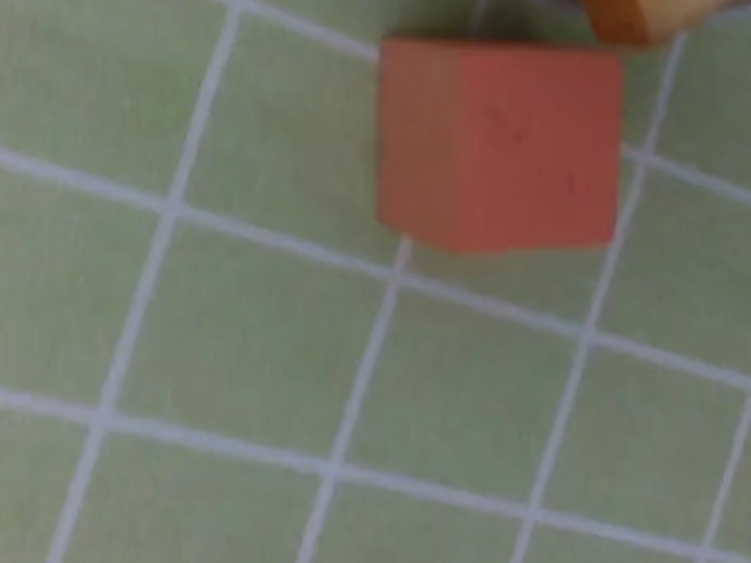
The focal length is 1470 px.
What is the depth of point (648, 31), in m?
0.231
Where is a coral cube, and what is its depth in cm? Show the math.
Pixel: (503, 112)
Edges: (379, 143), (620, 153)
Size in the image = √((620 − 379)² + (153 − 143)²) = 241 px
Actual size ≈ 4.5 cm
Distance from the camera = focal length × actual size ÷ size in the image = 1470 × 4.5 ÷ 241 = 27.4 cm
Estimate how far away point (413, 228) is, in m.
0.269
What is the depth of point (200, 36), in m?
0.266
